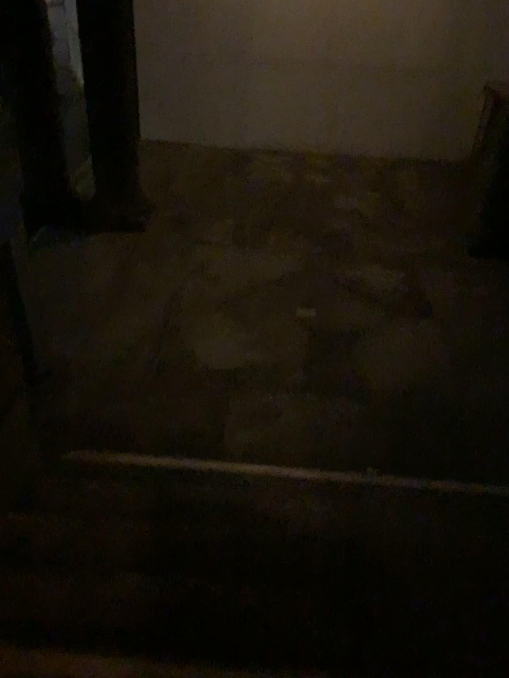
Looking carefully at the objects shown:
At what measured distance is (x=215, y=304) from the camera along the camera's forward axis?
13.5 ft

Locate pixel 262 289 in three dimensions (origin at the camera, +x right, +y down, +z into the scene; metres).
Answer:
(0.07, -0.33, 4.34)

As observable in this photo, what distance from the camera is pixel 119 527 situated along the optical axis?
1975 mm

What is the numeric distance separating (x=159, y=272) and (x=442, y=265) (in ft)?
7.89

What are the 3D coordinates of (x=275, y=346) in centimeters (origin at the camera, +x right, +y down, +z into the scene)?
(15, 10, 372)

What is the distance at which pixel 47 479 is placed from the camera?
2346 millimetres

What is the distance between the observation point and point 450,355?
3.71 meters

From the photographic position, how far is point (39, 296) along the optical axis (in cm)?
398

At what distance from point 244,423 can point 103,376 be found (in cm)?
93

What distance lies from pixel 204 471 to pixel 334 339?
1.65 meters

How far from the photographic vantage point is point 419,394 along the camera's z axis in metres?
3.38

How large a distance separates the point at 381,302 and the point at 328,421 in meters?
1.44

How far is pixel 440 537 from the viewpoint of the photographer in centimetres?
205

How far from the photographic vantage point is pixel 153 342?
3695 millimetres

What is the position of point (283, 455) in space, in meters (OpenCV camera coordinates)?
(0.15, 0.62, 2.81)

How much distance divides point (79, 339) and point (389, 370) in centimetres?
202

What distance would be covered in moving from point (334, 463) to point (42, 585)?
4.92 ft

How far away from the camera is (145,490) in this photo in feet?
7.41
